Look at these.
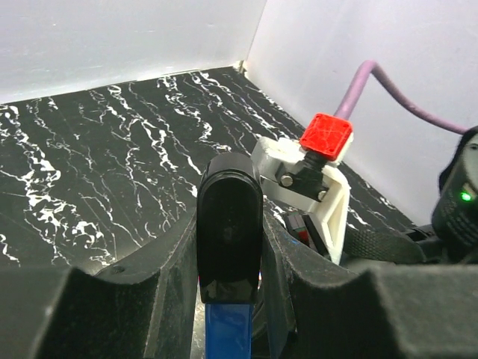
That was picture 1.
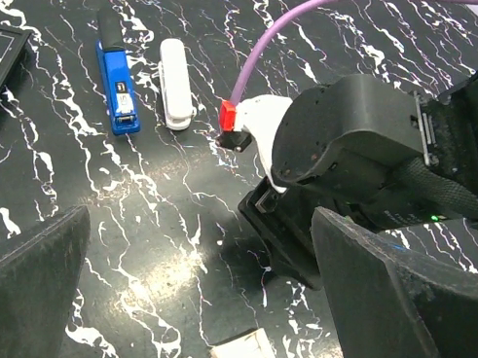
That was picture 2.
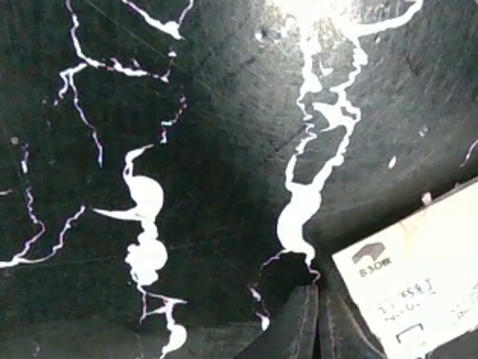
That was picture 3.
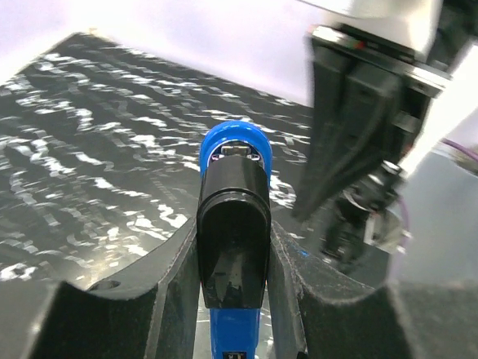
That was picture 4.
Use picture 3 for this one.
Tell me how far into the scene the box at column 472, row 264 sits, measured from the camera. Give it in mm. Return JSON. {"answer_mm": 125}
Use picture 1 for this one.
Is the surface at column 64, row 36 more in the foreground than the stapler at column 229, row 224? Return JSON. {"answer": false}
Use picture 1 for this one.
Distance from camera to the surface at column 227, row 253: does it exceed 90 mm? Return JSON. {"answer": true}
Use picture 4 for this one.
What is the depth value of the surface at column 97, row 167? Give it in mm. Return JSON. {"answer_mm": 581}
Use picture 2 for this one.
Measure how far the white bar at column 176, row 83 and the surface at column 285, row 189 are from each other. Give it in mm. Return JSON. {"answer_mm": 210}
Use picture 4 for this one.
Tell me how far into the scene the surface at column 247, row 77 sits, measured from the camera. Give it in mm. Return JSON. {"answer_mm": 781}
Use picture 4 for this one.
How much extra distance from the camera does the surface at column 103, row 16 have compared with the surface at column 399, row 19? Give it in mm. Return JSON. {"answer_mm": 697}
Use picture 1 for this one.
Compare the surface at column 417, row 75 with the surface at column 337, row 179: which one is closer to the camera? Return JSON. {"answer": "surface at column 337, row 179"}
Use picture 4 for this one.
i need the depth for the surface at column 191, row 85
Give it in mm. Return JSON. {"answer_mm": 754}
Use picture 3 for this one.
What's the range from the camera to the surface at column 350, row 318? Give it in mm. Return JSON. {"answer_mm": 114}
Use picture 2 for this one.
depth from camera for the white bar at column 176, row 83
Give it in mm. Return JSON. {"answer_mm": 434}
